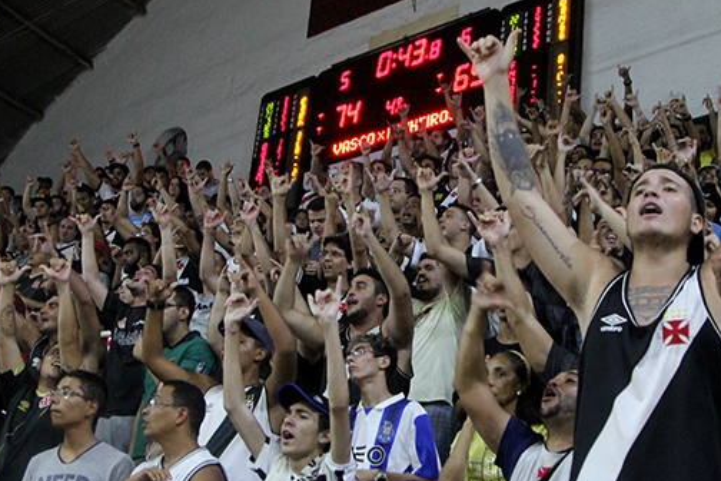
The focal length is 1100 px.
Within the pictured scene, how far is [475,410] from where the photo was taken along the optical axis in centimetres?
369

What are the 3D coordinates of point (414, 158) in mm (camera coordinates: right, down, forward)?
(431, -658, 8836)

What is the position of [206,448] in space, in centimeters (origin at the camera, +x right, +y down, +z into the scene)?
(-70, 95, 505)

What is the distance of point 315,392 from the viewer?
18.9 ft

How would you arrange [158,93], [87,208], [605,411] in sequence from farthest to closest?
[158,93] → [87,208] → [605,411]

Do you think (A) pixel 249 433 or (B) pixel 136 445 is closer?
(A) pixel 249 433

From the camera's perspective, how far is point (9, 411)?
20.2ft

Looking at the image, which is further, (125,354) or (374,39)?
(374,39)

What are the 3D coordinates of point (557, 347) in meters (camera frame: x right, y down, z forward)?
(0.75, 0.40, 4.14)

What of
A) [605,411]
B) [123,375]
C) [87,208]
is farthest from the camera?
[87,208]

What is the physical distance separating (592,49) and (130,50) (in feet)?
24.8

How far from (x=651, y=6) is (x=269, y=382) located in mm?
5897

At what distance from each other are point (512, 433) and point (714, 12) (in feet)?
20.9

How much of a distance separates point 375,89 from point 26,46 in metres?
6.77

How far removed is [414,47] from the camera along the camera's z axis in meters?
10.3

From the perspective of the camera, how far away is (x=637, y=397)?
215cm

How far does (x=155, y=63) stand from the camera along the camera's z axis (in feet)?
48.3

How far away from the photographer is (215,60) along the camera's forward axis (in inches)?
546

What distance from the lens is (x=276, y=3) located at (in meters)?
13.4

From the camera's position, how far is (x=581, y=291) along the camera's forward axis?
8.29ft

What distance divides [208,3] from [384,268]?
9948mm

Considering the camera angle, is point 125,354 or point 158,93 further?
point 158,93

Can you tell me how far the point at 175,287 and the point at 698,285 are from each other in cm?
441
